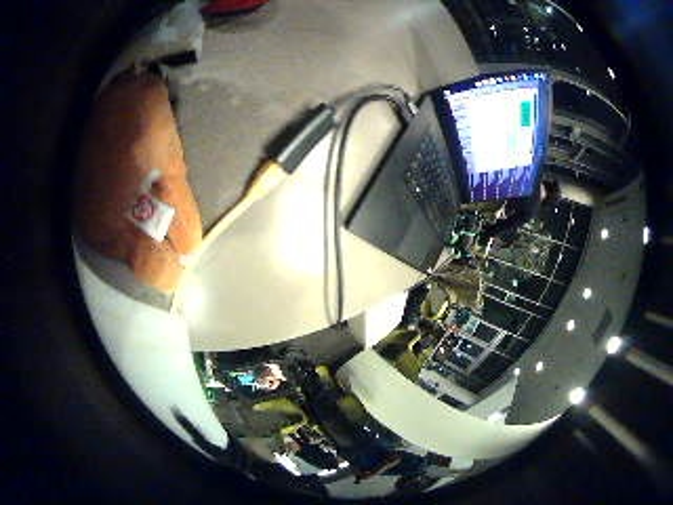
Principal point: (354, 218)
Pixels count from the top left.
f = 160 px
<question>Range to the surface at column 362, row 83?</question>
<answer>14.7 centimetres</answer>
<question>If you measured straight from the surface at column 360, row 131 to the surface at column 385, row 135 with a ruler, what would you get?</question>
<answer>4.2 centimetres</answer>
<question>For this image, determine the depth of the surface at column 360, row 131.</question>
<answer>16.2 centimetres</answer>
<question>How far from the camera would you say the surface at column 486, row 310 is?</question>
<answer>399.6 centimetres</answer>
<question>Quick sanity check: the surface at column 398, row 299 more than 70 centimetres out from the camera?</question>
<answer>yes</answer>
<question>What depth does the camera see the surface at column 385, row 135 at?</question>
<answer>18.8 centimetres</answer>
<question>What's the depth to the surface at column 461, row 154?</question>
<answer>29.1 centimetres</answer>
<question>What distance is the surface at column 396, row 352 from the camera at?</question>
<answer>168.8 centimetres</answer>
